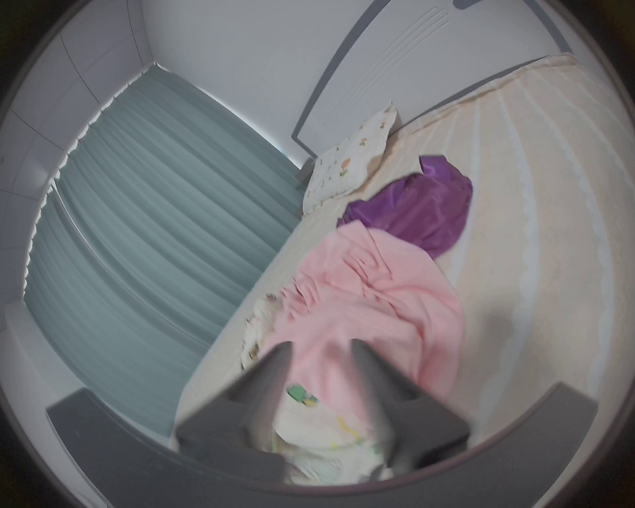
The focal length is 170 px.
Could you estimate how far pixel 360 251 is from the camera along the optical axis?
205 mm

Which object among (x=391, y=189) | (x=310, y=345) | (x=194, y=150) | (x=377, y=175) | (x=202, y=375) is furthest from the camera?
(x=194, y=150)

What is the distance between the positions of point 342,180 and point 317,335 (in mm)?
602

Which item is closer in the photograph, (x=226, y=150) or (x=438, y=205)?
(x=438, y=205)

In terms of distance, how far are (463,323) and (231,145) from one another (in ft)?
5.601

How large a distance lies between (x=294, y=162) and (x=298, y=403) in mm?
1603

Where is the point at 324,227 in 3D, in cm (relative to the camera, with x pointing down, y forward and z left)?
(-9.3, 59.6, -2.6)

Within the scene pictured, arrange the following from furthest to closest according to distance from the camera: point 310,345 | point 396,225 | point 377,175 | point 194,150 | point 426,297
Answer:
point 194,150, point 377,175, point 396,225, point 426,297, point 310,345

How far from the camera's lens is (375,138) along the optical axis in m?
0.551

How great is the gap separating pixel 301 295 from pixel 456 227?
211 millimetres

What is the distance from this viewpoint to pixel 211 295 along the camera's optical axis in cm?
121.4

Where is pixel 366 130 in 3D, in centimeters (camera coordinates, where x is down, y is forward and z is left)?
(-50.1, 58.6, -20.1)

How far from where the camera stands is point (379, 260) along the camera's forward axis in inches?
7.59

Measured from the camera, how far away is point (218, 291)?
1.238 meters

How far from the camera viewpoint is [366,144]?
559mm

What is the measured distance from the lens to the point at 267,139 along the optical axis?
130.7cm

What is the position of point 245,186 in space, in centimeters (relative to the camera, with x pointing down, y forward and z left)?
(-55.6, 129.6, 59.0)

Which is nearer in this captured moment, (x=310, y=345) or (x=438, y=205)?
(x=310, y=345)

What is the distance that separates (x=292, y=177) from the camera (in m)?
1.475

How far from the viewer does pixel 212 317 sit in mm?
1219

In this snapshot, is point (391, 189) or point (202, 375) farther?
point (202, 375)

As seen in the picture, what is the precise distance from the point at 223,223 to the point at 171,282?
0.630 m

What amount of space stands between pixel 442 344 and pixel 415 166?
15.62 inches
